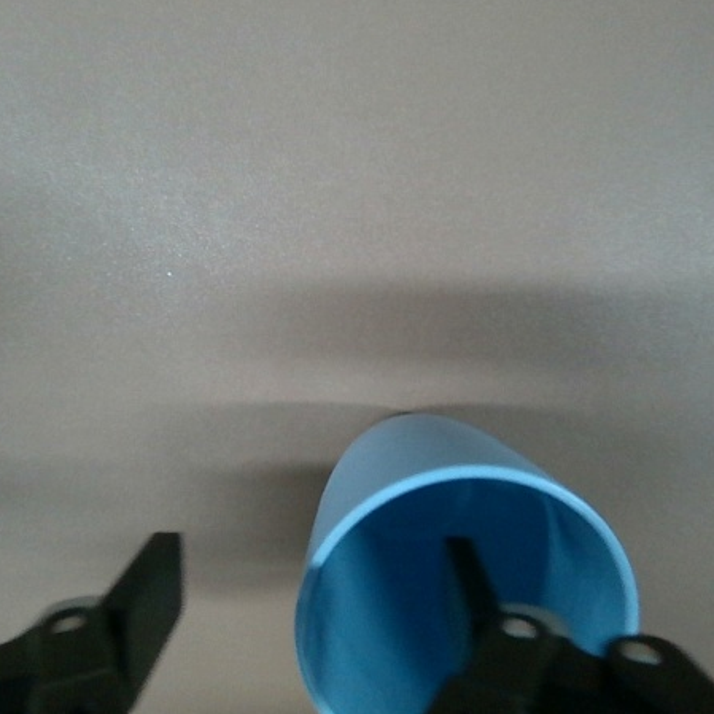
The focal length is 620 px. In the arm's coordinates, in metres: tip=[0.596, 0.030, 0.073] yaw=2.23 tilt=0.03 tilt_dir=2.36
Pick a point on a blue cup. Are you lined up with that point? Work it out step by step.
Blue cup: pixel (425, 479)
Going straight down, the gripper lands at: (311, 584)
Error right in the image: about 0.028 m
Error up in the image: about 0.034 m
Image right, in the arm's axes = (cos(yaw), sin(yaw)) = (cos(2.23), sin(2.23)) = (-0.612, 0.790)
Image up, in the arm's axes = (-sin(yaw), cos(yaw)) = (-0.790, -0.612)
Move = error right * image right + error up * image up = 0.028 * (-0.612, 0.790) + 0.034 * (-0.790, -0.612) = (-0.044, 0.001) m
Goal = tip + move = (0.596, 0.030) + (-0.044, 0.001) = (0.552, 0.031) m
Length of the move = sqrt((-0.044)^2 + 0.001^2) = 0.044 m
Lined up (within 0.02 m)? 0.044 >= 0.02, so no
